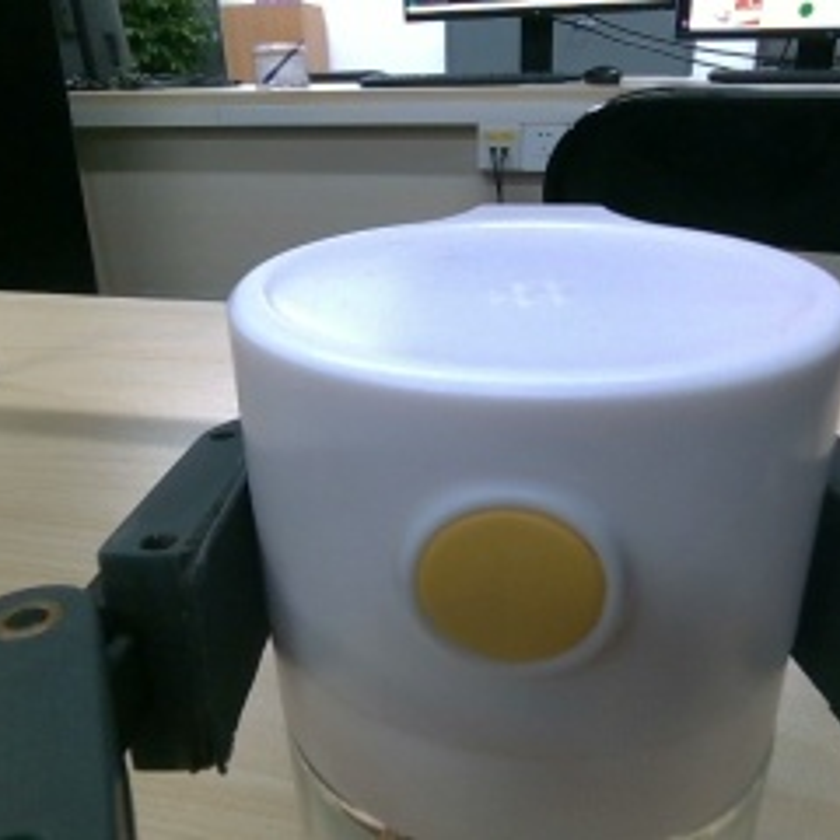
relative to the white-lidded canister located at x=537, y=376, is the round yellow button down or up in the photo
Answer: down
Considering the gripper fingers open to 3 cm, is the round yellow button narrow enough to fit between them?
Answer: yep
